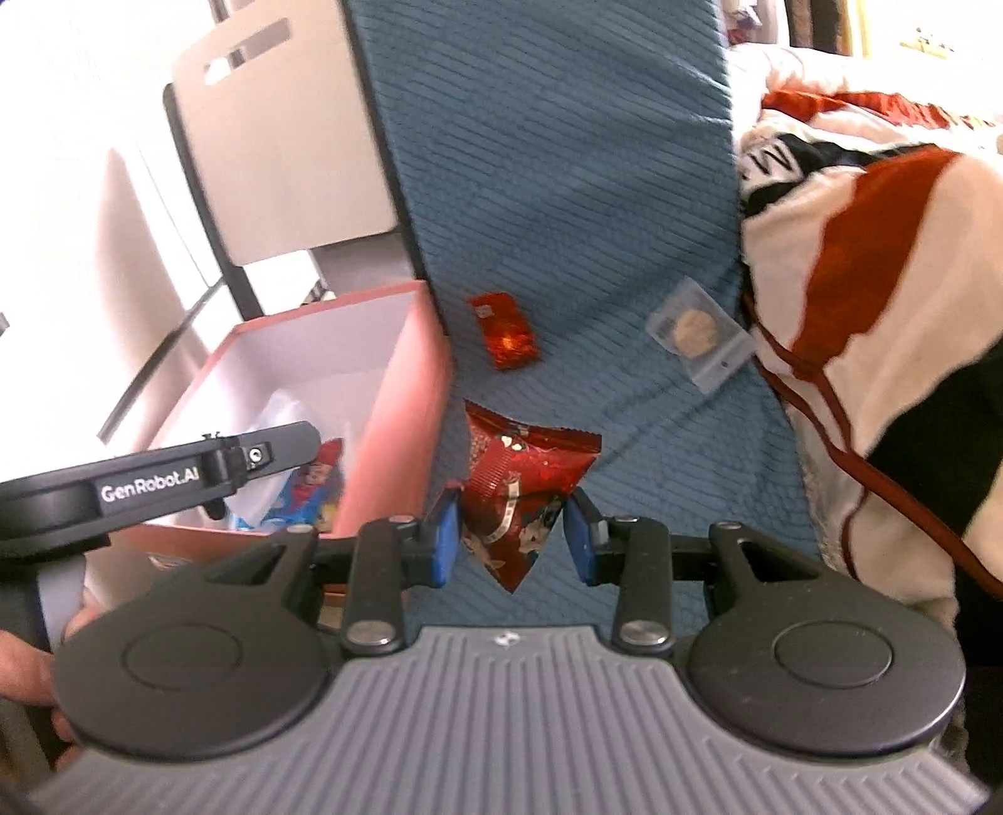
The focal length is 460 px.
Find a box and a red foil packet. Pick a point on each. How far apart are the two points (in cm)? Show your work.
Box: pixel (432, 377), depth ≈ 50.3 cm
Red foil packet: pixel (504, 328), depth ≈ 52.7 cm
Difference in the image plane ≈ 9.7 cm
Depth difference = 52.7 - 50.3 = 2.4 cm
Distance = sqrt(difference in the image plane^2 + depth difference^2) = sqrt(9.7^2 + 2.4^2) = 10.0 cm
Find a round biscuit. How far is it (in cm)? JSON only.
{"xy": [699, 332], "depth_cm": 46.4}
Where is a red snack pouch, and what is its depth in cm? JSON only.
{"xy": [520, 483], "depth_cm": 12.8}
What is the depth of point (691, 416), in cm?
43.6
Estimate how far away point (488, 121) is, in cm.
39.5
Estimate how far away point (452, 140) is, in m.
0.41
